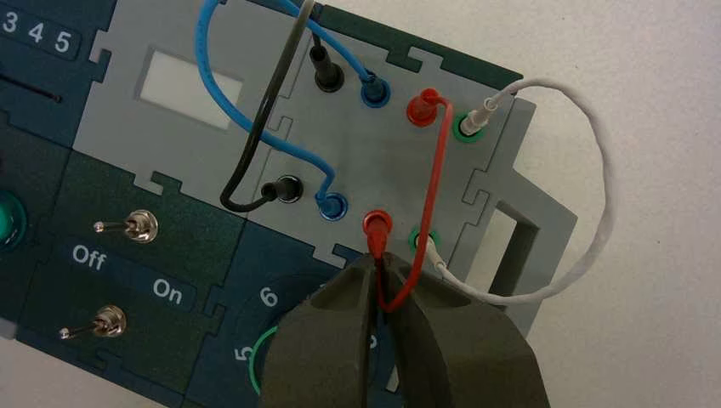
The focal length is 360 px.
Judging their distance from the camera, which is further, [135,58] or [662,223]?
[662,223]

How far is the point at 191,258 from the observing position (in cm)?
18.1

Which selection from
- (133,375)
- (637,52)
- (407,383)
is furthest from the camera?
(637,52)

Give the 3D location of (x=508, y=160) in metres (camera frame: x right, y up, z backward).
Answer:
(0.070, 0.021, -0.165)

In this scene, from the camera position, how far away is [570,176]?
24.8 centimetres

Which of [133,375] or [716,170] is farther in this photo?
[716,170]

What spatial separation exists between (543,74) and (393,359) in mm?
211

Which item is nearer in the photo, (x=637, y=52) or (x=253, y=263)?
(x=253, y=263)

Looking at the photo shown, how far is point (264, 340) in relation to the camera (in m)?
0.162

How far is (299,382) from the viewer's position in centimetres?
6.9

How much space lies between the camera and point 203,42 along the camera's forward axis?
0.087m

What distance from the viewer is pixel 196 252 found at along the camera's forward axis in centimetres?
18.1

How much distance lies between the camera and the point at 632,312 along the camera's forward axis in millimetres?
248

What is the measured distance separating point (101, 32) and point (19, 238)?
11.5 centimetres

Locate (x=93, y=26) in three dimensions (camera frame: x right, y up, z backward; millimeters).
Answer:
(-131, 90, -179)

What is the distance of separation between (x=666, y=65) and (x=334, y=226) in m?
0.248

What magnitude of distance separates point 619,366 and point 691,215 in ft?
0.375

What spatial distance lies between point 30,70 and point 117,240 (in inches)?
3.83

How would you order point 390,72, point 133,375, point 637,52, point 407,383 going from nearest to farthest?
point 407,383
point 390,72
point 133,375
point 637,52

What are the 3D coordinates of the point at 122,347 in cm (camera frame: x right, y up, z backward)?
(-12.2, -7.4, -18.8)

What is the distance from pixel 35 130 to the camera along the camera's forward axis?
0.185 m

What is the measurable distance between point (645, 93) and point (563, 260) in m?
0.124

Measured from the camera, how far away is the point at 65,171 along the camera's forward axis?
18.5 centimetres
